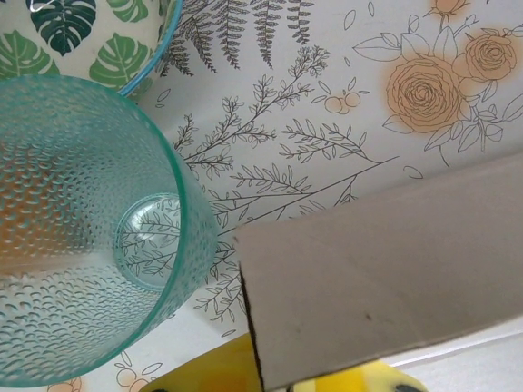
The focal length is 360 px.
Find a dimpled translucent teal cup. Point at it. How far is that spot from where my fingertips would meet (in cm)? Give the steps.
Where the fingertips would meet: pixel (282, 347), depth ≈ 9.4 cm
Dimpled translucent teal cup: pixel (100, 227), depth ≈ 17.0 cm
Forward = object depth - fingertip depth = 17.0 - 9.4 = 7.6 cm
Right of the fingertips ≈ -8.6 cm
Down from the fingertips ≈ -3.0 cm
Straight-line distance = sqrt(forward^2 + right^2 + down^2) = sqrt(7.6^2 + (-8.6)^2 + (-3.0)^2) = 11.9 cm
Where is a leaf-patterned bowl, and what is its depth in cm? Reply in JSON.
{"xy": [110, 43], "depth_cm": 18.6}
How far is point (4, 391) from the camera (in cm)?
17.7
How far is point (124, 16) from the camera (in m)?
0.186
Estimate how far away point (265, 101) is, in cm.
18.9
